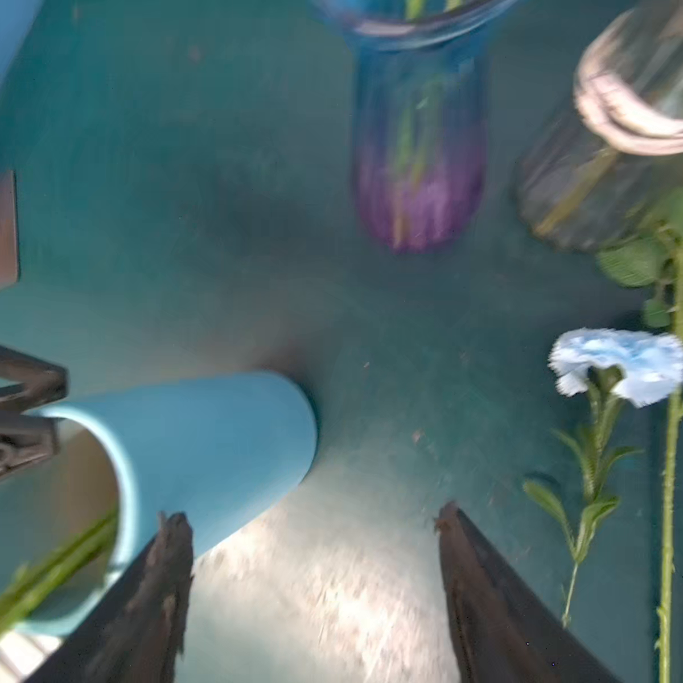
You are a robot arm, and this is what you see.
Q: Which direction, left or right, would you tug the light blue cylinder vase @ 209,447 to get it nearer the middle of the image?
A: right
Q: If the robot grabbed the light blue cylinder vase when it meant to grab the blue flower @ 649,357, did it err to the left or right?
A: left
